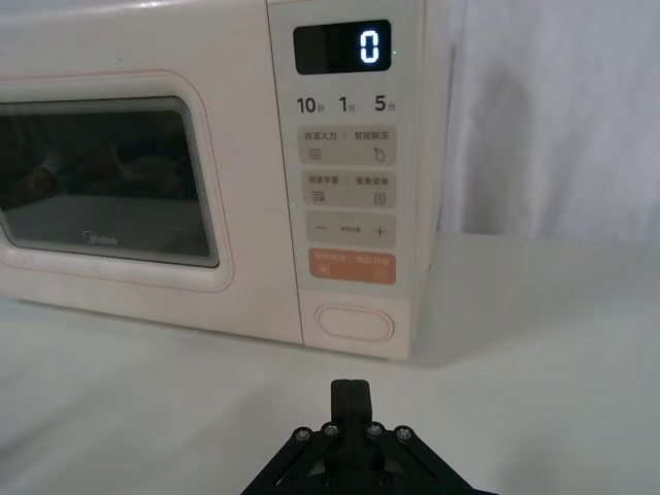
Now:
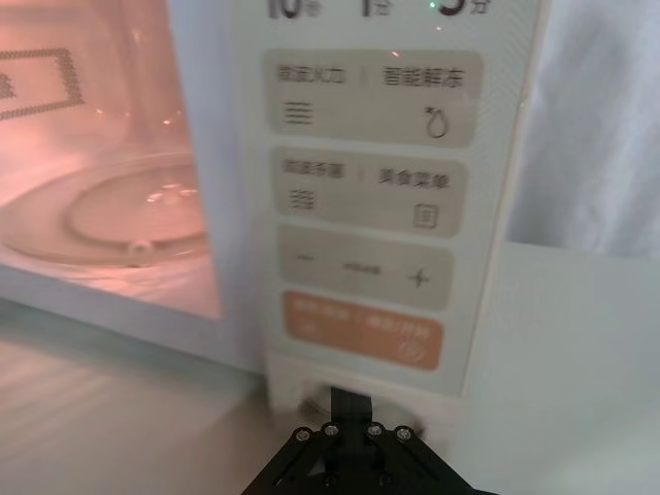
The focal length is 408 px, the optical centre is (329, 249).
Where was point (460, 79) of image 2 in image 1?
[387, 136]
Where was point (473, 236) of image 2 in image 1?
[403, 206]
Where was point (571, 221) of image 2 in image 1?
[508, 215]
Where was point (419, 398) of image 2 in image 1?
[387, 303]
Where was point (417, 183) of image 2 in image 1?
[373, 182]
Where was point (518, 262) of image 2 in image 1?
[465, 245]
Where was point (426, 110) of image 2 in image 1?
[374, 149]
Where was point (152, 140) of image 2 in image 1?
hidden
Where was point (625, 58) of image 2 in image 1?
[527, 95]
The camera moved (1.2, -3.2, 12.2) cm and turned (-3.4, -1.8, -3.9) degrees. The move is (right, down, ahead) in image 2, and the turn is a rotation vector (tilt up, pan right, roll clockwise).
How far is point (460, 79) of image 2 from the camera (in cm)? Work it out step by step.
Same point in image 1: (387, 136)
Lens distortion: small
Without the rotation = (387, 136) rotated by (3.4, 1.8, 3.9) degrees = (410, 114)
Parallax in x = 410 - 460 = -50 px
Pixels from centre = 410 - 329 = 81 px
Depth = (focal length * move right - pixels from centre * move ahead) / parallax = (408 * 1.2 - 81 * 12.2) / (-50) = (489.6 - 988.2) / (-50) = -498.6 / (-50) = 10.0 cm
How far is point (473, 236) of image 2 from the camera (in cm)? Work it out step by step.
Same point in image 1: (403, 206)
Lens distortion: small
Without the rotation = (403, 206) rotated by (3.4, 1.8, 3.9) degrees = (421, 187)
Parallax in x = 421 - 473 = -52 px
Pixels from centre = 421 - 329 = 92 px
Depth = (focal length * move right - pixels from centre * move ahead) / parallax = (408 * 1.2 - 92 * 12.2) / (-52) = (489.6 - 1122.4) / (-52) = -632.8 / (-52) = 12.2 cm
